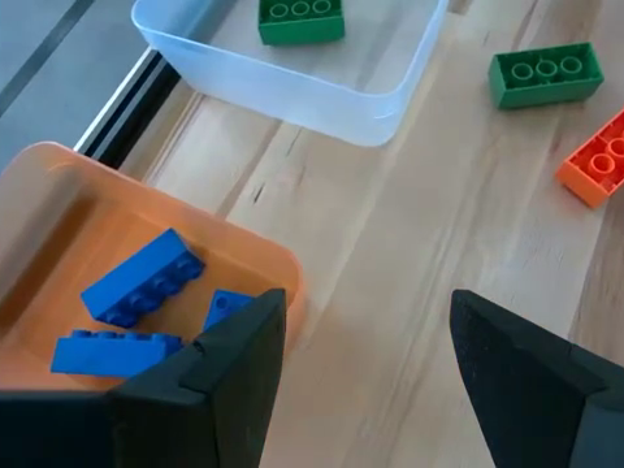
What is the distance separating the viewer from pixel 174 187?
30.1 cm

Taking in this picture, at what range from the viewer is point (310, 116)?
0.282 metres

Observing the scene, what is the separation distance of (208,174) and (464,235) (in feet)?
0.584

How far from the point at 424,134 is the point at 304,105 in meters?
0.084

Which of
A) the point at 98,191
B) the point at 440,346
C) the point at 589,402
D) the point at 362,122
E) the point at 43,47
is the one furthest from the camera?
the point at 43,47

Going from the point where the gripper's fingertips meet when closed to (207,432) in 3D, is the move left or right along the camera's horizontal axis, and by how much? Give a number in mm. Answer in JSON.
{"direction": "left", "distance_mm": 30}

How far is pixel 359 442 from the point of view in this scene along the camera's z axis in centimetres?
22.8

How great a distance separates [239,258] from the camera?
0.890 feet

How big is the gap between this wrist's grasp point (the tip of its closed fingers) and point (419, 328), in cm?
14.7

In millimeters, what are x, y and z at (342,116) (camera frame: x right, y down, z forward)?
(19, -73, 262)

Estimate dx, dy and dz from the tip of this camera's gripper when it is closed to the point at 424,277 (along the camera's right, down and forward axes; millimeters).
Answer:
(52, 6, 144)

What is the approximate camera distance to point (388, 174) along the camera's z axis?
0.918 feet

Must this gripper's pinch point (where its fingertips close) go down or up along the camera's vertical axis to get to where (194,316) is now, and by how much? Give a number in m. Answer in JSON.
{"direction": "down", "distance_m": 0.031}

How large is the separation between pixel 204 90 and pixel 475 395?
0.292 m

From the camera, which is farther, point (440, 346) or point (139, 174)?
point (139, 174)

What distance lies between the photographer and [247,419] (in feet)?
0.239

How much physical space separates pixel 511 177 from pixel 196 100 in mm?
233

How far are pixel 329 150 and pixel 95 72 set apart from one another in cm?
152.2

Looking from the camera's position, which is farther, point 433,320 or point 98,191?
point 98,191

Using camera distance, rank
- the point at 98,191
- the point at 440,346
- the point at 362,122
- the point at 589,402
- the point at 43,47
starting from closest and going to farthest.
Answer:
the point at 589,402
the point at 440,346
the point at 362,122
the point at 98,191
the point at 43,47

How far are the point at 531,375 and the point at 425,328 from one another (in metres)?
0.177

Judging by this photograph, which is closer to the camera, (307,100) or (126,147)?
(307,100)

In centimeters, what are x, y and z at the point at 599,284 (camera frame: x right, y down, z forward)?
(16.9, 2.9, 23.5)

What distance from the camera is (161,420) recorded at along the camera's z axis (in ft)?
0.139

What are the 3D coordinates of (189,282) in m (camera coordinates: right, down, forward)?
(-0.078, 0.031, 0.274)

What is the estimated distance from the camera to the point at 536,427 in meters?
0.070

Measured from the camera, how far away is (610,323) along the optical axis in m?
0.228
